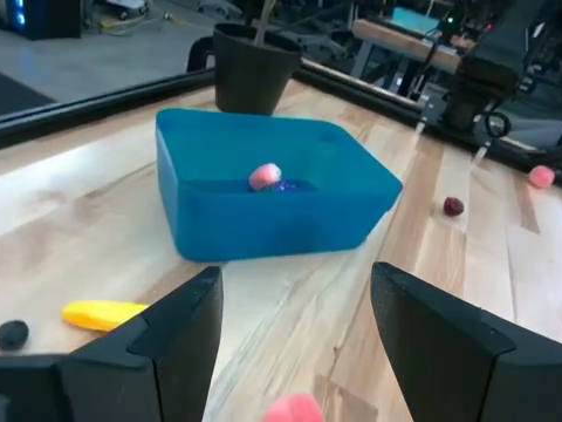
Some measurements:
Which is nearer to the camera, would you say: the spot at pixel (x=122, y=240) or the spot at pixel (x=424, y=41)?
The spot at pixel (x=122, y=240)

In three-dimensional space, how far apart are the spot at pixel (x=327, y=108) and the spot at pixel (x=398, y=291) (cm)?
About 60.7 cm

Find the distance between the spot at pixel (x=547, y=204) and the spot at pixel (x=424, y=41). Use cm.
About 161.7 cm

